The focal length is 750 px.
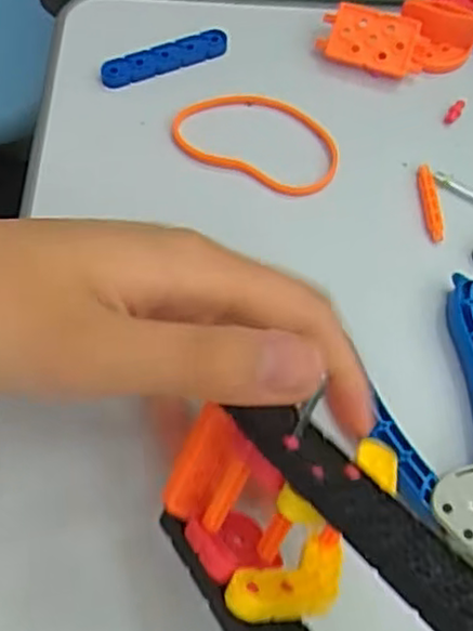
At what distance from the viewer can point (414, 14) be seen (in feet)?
1.160

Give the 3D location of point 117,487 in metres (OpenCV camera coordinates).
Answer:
(-0.043, 0.062, 0.270)

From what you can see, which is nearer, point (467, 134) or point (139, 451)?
point (139, 451)

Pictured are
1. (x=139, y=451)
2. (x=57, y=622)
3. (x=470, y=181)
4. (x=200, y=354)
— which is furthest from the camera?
(x=470, y=181)

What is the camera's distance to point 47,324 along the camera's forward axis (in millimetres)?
188

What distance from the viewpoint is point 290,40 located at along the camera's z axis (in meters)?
0.366

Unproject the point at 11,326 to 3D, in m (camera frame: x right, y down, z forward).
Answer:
(-0.057, 0.003, 0.190)

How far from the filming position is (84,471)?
27.2cm

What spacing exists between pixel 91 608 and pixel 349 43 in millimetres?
269

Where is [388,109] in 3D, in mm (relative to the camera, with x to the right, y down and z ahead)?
(70, -95, 354)

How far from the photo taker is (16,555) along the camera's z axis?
0.258m

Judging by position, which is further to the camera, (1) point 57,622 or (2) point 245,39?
(2) point 245,39

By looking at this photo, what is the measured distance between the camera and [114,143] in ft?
1.122

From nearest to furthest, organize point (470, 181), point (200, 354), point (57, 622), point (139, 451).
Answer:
point (200, 354) < point (57, 622) < point (139, 451) < point (470, 181)

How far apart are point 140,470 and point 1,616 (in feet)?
0.220

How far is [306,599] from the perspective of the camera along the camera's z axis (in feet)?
0.701

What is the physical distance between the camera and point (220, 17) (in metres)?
0.371

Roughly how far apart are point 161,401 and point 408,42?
0.693ft

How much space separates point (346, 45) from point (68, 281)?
221 mm

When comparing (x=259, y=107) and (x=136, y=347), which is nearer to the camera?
(x=136, y=347)

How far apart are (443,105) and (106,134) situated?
0.155 metres

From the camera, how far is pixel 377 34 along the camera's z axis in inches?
14.08
